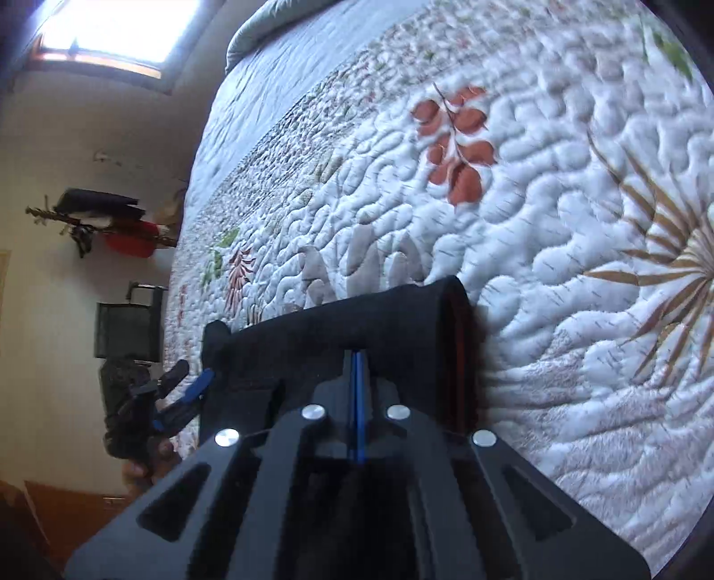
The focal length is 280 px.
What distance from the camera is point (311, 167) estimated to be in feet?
0.90

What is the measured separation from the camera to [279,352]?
197mm

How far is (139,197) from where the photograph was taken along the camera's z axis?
1.75 metres

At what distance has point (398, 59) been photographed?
8.10 inches

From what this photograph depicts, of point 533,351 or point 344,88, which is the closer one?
point 533,351

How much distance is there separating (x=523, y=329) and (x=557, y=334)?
0.02m

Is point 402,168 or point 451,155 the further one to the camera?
point 402,168

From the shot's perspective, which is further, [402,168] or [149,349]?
[149,349]

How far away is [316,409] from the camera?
79 mm

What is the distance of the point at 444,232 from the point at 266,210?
0.853 ft

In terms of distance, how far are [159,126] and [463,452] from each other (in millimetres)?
2569

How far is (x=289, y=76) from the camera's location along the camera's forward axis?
42.8 cm

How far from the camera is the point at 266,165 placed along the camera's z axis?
374mm

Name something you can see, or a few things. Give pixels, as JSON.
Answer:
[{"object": "pants", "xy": [335, 325]}]

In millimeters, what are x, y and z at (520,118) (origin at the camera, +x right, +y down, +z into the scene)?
(98, -106, 119)

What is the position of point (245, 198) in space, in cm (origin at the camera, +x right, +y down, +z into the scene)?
(-18.5, -15.3, 40.2)

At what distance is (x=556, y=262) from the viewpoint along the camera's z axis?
103 millimetres

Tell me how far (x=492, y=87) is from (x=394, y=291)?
0.526 feet
